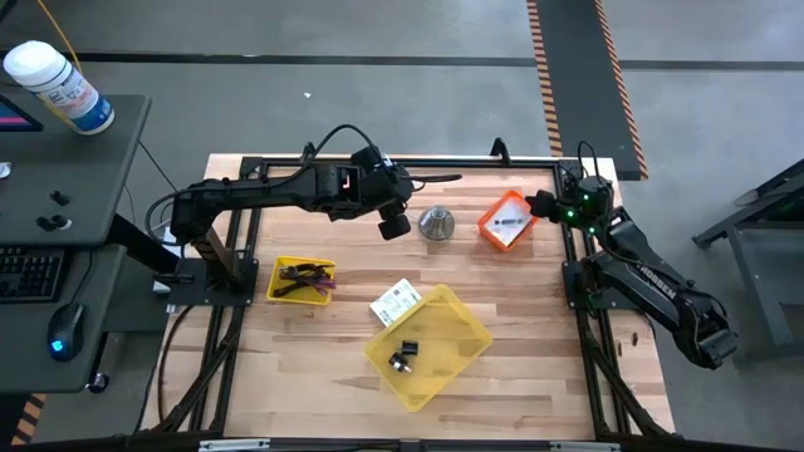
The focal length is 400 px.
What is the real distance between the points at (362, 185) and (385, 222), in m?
0.149
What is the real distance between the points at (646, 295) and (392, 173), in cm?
59.8
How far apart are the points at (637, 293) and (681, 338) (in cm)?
12.4
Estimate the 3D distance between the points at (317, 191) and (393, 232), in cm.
21.3
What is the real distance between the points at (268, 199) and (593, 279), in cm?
73.7
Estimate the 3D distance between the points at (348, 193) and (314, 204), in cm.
7.1
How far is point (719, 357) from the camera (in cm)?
71.0
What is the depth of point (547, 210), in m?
0.919
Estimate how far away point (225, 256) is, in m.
0.884
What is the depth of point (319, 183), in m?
0.640
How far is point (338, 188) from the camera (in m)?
0.645
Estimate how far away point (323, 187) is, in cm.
63.6
